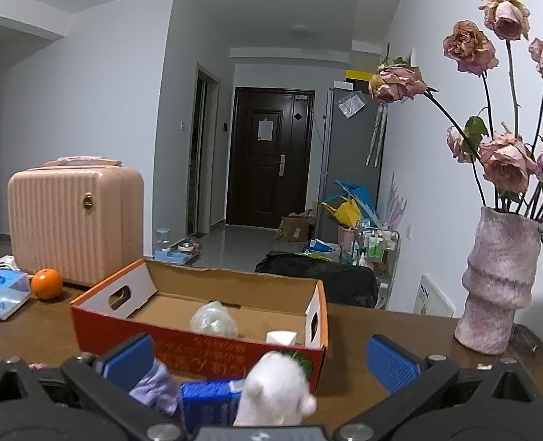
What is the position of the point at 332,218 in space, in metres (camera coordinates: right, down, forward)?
(0.557, -0.019, 2.984)

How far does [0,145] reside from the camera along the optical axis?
294.6 centimetres

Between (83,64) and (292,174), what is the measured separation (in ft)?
10.54

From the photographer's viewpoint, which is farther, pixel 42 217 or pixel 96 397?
pixel 42 217

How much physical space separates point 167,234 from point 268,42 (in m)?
2.96

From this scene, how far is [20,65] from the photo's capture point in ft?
9.02

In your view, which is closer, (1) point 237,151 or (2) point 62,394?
(2) point 62,394

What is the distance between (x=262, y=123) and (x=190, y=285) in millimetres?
4464

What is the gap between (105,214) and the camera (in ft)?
1.73

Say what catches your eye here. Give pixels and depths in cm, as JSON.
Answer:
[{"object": "fluffy white plush animal", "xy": [276, 395], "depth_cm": 19.9}, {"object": "blue packet", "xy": [208, 400], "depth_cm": 25.7}]

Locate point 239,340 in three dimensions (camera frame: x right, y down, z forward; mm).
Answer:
(-34, 127, 332)

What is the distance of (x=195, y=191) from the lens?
3.87 metres

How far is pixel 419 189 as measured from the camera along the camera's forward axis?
167.4cm

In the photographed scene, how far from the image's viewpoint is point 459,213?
3.637 feet

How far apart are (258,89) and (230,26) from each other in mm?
1247

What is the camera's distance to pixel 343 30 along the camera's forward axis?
3.36 metres

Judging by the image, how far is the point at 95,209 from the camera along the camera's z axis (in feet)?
1.71

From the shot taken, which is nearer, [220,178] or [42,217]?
[42,217]
